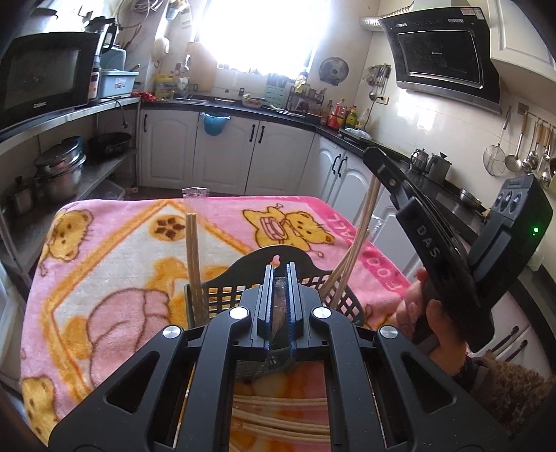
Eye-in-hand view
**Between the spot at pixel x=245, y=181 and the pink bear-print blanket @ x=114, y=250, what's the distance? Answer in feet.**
approximately 4.3 ft

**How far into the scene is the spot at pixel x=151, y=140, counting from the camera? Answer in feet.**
approximately 4.0 ft

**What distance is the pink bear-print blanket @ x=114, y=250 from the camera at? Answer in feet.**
approximately 1.0 ft

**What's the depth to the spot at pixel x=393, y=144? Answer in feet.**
approximately 4.6 ft

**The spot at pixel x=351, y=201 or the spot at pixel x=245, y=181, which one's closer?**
the spot at pixel x=351, y=201

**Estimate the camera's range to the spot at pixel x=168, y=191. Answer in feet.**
approximately 4.8 ft

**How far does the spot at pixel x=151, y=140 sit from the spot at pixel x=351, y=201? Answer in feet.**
approximately 4.4 ft

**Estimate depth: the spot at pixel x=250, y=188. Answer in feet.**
approximately 5.3 ft

